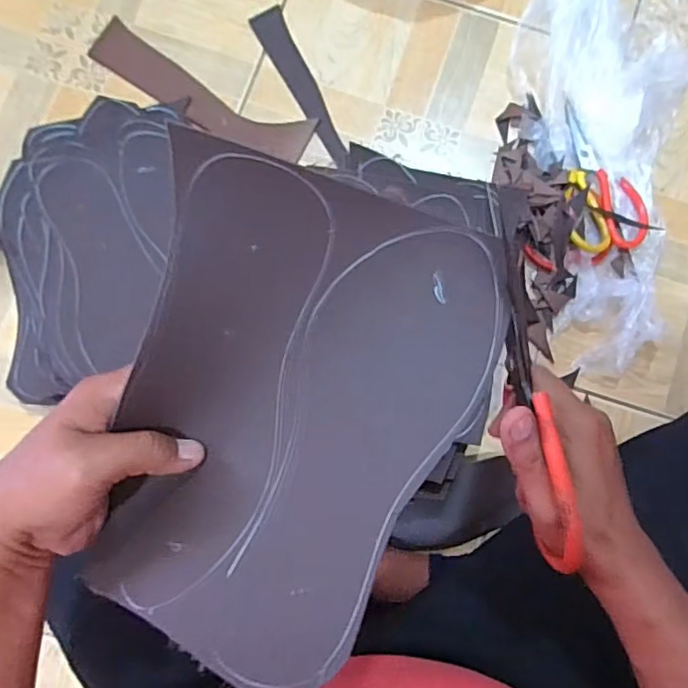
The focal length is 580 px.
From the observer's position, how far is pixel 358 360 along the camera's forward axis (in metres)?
0.32

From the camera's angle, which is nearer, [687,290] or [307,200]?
[307,200]

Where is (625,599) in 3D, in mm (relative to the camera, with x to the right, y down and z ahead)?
(160, 146, 301)

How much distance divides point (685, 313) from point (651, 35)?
33.2cm

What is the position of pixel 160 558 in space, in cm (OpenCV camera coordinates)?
(-9.6, 11.7, 32.4)

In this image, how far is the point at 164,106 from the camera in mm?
656

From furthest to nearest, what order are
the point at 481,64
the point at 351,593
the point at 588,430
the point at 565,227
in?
the point at 481,64 → the point at 565,227 → the point at 588,430 → the point at 351,593

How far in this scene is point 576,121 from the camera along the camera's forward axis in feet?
2.18

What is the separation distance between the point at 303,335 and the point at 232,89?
498 mm

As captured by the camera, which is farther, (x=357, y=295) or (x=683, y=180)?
(x=683, y=180)

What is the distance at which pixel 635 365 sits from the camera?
0.60 m

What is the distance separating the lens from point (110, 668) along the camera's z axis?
46.3 cm

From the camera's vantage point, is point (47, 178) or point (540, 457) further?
point (47, 178)

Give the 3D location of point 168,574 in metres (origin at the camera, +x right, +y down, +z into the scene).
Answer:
(-0.091, 0.123, 0.317)

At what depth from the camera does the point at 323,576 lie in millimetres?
290

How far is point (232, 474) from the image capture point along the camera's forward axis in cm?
33.1

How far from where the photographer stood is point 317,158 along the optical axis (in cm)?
68.9

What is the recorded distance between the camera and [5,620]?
321 millimetres

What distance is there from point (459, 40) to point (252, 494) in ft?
2.01

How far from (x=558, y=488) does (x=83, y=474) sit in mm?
234

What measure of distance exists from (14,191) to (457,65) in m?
0.50

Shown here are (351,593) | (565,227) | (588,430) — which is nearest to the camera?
(351,593)

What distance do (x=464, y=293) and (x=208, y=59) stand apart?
1.851 feet
